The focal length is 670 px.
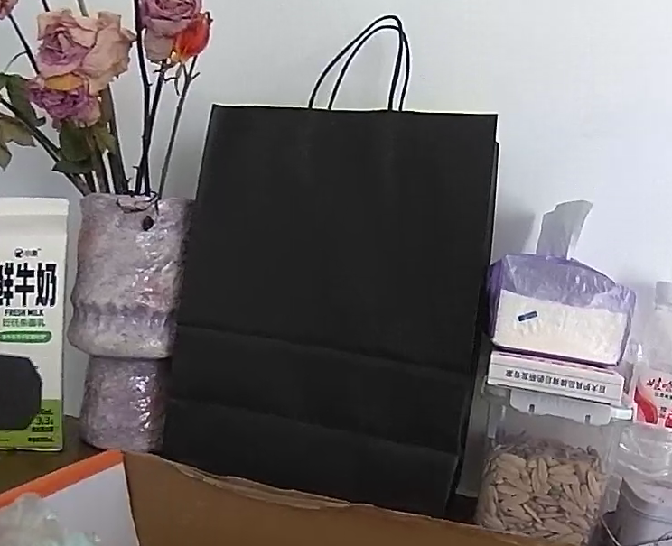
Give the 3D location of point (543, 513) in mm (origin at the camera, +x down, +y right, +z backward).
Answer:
(177, 162, -474)

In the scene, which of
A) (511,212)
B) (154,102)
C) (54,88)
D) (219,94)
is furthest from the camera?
(219,94)

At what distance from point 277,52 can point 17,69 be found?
1.157 ft

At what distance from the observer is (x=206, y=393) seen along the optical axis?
0.564 meters

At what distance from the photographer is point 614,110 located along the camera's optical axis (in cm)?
58.5

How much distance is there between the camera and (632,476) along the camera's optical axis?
0.500m

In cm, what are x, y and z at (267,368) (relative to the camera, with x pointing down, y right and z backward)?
(7.9, -5.6, -54.9)

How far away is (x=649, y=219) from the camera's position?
57.3 centimetres

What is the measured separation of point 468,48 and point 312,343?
0.327 m

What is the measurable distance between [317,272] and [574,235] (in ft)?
0.670

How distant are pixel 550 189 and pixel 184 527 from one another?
435 millimetres

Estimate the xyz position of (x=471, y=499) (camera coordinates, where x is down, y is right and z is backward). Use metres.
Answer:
(0.186, 0.117, -0.534)

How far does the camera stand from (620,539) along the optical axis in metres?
0.456

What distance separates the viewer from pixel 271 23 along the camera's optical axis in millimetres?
676

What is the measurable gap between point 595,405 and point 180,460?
0.354 m

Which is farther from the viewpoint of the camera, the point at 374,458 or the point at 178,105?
the point at 178,105

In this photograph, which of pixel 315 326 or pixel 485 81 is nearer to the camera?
pixel 315 326

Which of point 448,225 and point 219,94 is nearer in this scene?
point 448,225

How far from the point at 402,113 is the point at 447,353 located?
0.643 ft

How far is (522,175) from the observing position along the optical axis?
1.991 ft

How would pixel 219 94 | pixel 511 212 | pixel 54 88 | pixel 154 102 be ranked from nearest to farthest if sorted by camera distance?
pixel 54 88
pixel 154 102
pixel 511 212
pixel 219 94

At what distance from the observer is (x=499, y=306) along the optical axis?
0.473m

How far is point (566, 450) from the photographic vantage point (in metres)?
0.477
